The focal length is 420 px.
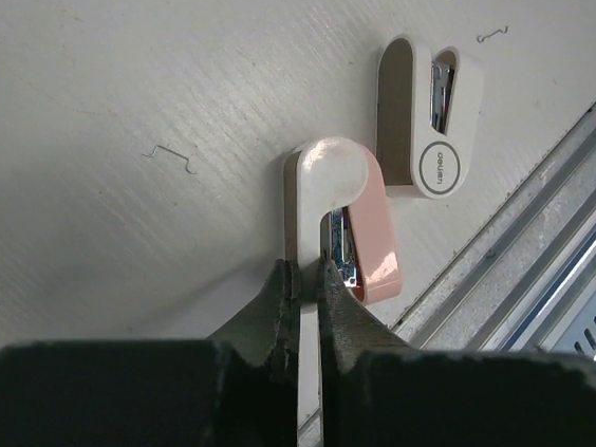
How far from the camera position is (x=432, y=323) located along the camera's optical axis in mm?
203

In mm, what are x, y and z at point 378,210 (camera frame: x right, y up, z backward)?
(30, 5, -153)

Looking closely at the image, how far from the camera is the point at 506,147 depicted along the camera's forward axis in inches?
8.19

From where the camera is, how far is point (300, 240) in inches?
5.54

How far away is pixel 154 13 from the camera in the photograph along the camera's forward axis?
0.14 meters

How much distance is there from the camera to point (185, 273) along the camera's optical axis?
155 mm

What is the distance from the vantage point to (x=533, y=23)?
0.21 meters

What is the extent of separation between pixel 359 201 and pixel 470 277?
96 millimetres

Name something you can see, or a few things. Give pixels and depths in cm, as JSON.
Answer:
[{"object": "stapler", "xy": [330, 171], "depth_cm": 14.2}]

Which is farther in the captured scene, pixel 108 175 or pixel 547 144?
pixel 547 144

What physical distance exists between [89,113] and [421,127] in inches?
4.66

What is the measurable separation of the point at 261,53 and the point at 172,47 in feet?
0.11

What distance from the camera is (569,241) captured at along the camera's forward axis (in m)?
0.23

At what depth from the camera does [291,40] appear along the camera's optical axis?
16.3 centimetres

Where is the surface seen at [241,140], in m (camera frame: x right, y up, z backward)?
(-0.022, 0.032, -0.159)

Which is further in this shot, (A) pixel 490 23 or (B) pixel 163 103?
(A) pixel 490 23

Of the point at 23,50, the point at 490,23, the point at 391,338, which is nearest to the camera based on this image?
the point at 391,338

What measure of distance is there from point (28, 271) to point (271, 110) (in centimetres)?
10.1
